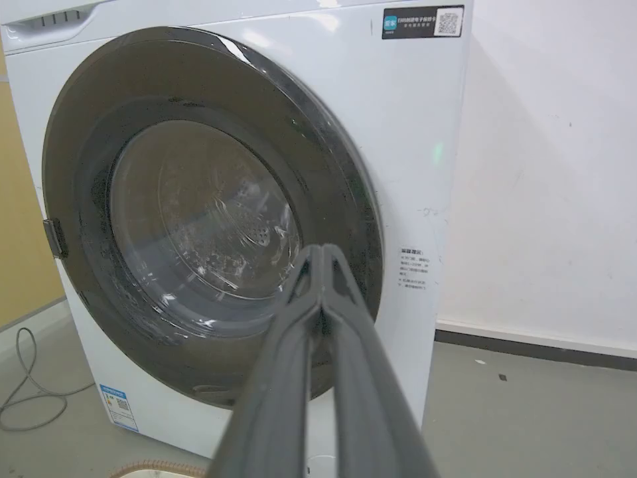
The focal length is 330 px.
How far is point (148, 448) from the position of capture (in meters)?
0.654

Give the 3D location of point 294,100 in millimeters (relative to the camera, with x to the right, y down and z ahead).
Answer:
(-20, -119, 278)

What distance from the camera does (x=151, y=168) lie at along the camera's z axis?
44.6 cm

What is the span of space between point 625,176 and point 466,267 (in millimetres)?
386

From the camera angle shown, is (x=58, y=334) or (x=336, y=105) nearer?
(x=336, y=105)

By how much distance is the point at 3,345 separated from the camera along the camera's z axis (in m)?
0.931

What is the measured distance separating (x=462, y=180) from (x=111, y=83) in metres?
0.715

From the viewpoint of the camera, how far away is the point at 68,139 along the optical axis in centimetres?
39.9

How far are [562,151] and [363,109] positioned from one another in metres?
0.629

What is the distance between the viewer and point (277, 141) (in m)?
0.308

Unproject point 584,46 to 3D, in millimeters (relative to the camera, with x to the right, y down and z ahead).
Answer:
(528, -383, 619)

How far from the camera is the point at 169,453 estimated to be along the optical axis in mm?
644

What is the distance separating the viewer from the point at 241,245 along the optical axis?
464mm

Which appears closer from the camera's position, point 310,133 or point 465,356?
point 310,133

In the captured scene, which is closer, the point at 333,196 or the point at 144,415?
the point at 333,196

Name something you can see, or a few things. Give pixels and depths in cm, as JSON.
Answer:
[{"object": "disc", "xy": [211, 220], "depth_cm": 47.0}]

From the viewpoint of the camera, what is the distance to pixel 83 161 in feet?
1.364

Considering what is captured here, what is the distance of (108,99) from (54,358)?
0.923 metres
